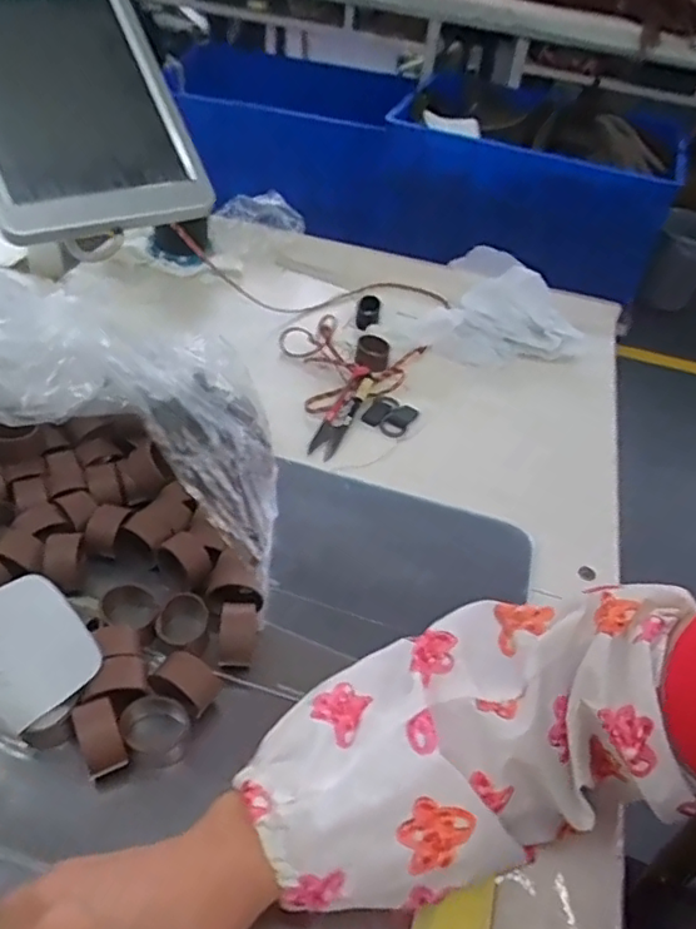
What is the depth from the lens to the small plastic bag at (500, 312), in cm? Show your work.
Edge pixels: (419, 335), (582, 335)
True span parallel to the image plane ≈ 15.8 cm
Apparent span = 582 − 419 = 163 px
Focal length ≈ 700 px
Distance from the camera = focal length × true span / apparent span = 700 × 15.8 / 163 = 67.9 cm
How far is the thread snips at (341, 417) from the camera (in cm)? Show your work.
Edge pixels: (371, 375), (323, 459)
True span parallel to the image plane ≈ 8.0 cm
Apparent span = √((371 − 323)² + (459 − 375)²) = 97 px
Distance from the camera = focal length × true span / apparent span = 700 × 8.0 / 97 = 57.7 cm
